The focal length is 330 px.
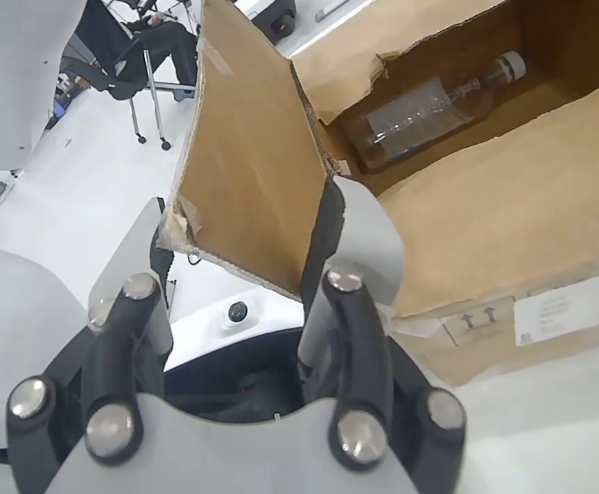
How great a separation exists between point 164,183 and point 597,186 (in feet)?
6.663

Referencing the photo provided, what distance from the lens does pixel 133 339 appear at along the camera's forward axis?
6.9 centimetres

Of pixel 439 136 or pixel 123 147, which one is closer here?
pixel 439 136

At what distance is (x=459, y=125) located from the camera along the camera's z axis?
1.231ft

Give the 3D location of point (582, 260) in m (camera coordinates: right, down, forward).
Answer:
(0.115, 0.005, 0.148)

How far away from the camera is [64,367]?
68mm

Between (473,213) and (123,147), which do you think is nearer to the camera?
(473,213)

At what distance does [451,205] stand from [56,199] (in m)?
3.583

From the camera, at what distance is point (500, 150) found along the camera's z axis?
0.214 metres

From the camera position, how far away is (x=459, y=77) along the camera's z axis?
1.147 ft

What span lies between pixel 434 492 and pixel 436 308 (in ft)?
0.363

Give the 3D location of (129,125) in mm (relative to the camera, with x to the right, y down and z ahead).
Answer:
(-1513, -1075, 2683)

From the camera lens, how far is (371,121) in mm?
383

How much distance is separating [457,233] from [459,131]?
0.246 metres

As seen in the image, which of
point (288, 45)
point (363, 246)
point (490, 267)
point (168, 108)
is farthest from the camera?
point (168, 108)

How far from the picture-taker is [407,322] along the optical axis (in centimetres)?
17.7

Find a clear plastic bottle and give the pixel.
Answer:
(433,113)

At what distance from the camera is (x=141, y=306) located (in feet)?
0.248
